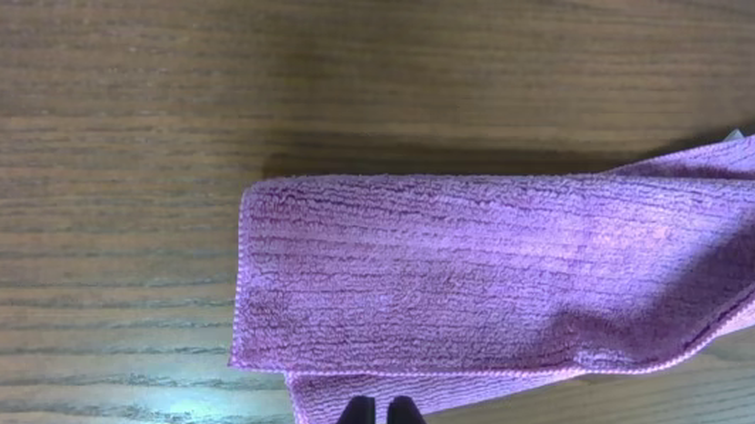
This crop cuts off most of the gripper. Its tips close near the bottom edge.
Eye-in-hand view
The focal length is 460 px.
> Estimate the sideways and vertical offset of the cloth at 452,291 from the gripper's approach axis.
The gripper should go 3.3 cm to the right and 3.2 cm down.
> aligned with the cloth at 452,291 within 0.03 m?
Nope.
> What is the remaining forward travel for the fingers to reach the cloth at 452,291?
Close to 10.6 cm.
